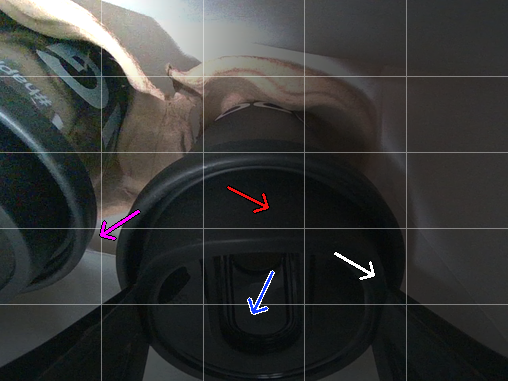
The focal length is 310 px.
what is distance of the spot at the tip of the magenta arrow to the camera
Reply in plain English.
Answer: 196 millimetres or so.
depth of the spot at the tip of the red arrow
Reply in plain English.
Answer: The depth is 78 millimetres.
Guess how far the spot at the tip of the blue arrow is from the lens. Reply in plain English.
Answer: The spot at the tip of the blue arrow sits about 98 millimetres away.
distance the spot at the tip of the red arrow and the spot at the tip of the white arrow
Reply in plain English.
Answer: About 32 millimetres, straight-line.
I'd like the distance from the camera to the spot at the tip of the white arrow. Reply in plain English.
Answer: Looks like 79 millimetres.
